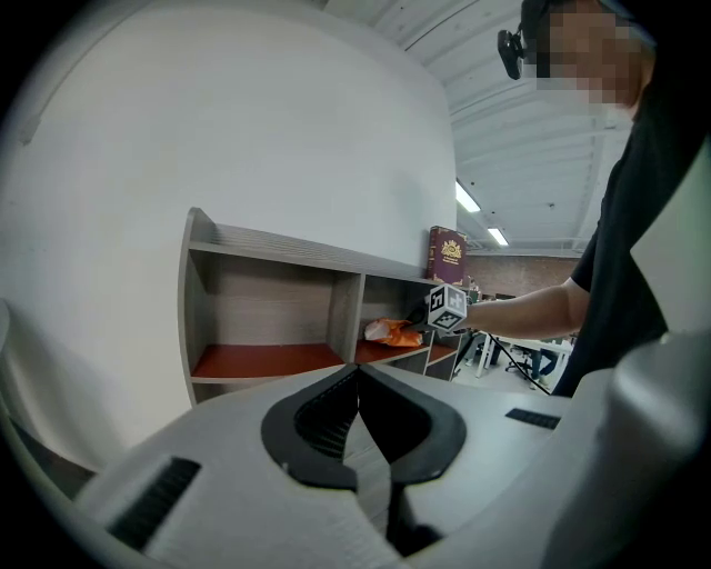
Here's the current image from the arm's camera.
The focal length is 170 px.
quick q: the pack near [391, 331] farther from cam than pixel [280, 149]? Format: JSON
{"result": true}
Camera distance of pixel [246, 230]? Report lengths in cm. Format: JSON
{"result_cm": 32.2}
what depth is pixel [501, 273] at
Report lengths in cm. Format: JSON
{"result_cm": 370.1}
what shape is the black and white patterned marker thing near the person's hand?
a cube
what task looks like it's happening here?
someone seems to be placing or picking up an orange and white packet on a shelf.
Depth reading at pixel [472, 230]? Report lengths in cm. Format: JSON
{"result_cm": 355.3}
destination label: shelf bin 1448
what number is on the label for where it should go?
it should go to shelf bin 1448.
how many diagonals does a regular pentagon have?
a regular pentagon has five diagonals.
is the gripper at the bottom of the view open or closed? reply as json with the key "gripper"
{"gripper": "closed"}
